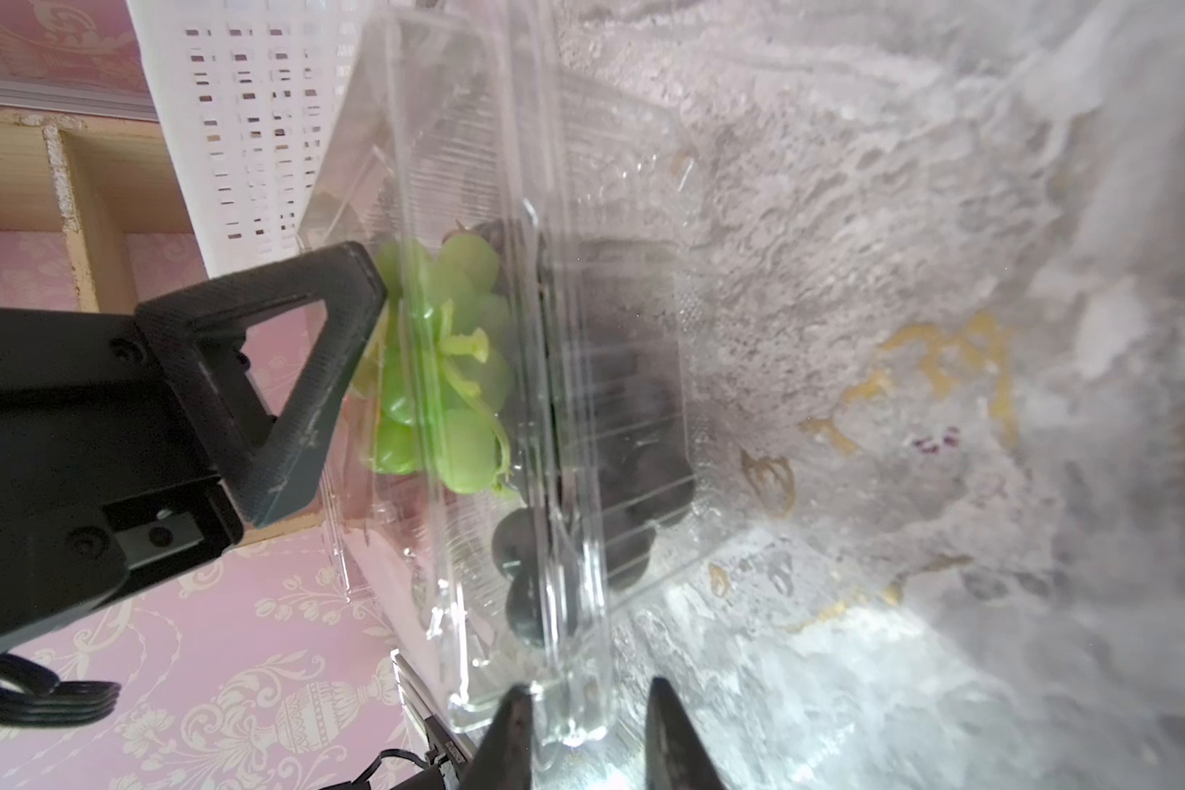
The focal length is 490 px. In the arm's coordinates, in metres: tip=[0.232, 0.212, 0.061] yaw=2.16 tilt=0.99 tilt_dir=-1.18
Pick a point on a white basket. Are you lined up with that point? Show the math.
White basket: pixel (249, 65)
Spot straight below the gripper: (762, 610)
Error right in the image ≈ -0.206 m
Error up in the image ≈ 0.149 m
Image right, in the arm's axes = (cos(yaw), sin(yaw)) = (cos(2.16), sin(2.16)) = (-0.556, 0.831)
Image up, in the arm's axes = (-sin(yaw), cos(yaw)) = (-0.831, -0.556)
Move = error right × image right + error up × image up = -0.206 × (-0.556, 0.831) + 0.149 × (-0.831, -0.556) = (-0.009, -0.254) m
New position = tip + move = (0.232, 0.212) + (-0.009, -0.254) = (0.223, -0.042) m
Distance to move = √((-0.009)² + (-0.254)²) = 0.254 m
Lined up (within 0.02 m)? 0.254 ≥ 0.02, so no
